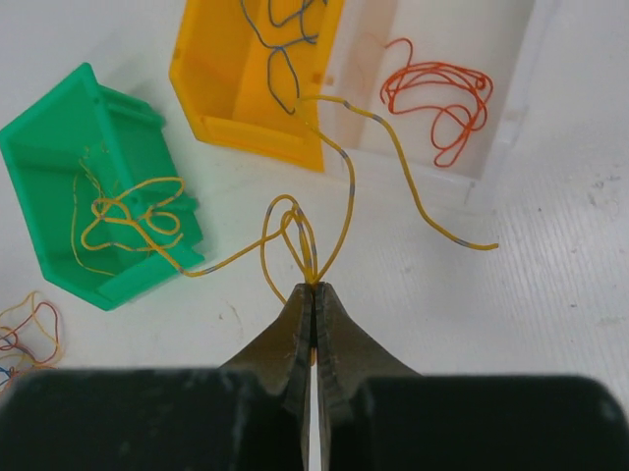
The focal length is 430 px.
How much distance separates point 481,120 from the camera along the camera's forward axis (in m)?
0.307

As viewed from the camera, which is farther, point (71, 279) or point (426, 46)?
point (71, 279)

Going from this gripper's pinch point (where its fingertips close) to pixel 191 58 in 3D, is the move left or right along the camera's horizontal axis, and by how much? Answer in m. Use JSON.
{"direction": "left", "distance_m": 0.091}

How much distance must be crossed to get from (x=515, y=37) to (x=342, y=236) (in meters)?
0.193

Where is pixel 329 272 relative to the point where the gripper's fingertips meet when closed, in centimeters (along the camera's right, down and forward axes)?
(1.4, 1.3, 20.4)

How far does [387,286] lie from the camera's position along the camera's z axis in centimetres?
33.7

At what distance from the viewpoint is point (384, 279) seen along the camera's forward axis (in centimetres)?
33.7

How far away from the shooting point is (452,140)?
0.314 metres

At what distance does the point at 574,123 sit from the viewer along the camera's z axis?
290mm

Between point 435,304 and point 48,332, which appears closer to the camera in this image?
point 435,304

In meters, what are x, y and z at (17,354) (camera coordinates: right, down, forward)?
(-0.343, 0.138, 0.478)

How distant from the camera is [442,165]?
0.317m

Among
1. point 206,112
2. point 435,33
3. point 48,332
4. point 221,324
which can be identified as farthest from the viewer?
point 48,332

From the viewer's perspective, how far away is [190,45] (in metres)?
0.308

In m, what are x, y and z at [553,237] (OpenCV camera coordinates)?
(0.168, 0.002, 0.295)

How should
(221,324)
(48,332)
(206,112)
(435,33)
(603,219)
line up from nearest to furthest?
1. (603,219)
2. (435,33)
3. (206,112)
4. (221,324)
5. (48,332)

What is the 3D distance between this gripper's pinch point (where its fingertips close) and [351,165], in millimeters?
169

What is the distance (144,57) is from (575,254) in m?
0.419

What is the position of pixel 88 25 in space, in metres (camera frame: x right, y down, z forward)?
(-0.239, -0.223, 0.441)

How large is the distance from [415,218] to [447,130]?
0.229 feet

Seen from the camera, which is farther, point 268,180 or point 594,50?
point 268,180

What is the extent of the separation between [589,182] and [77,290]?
1.370 ft

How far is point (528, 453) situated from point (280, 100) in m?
0.364

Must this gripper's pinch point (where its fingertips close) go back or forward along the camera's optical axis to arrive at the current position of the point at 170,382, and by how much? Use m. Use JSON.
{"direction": "back", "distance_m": 0.118}

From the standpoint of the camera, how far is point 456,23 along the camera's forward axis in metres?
0.314

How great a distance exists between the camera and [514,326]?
305mm

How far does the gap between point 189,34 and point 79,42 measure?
22.1 cm
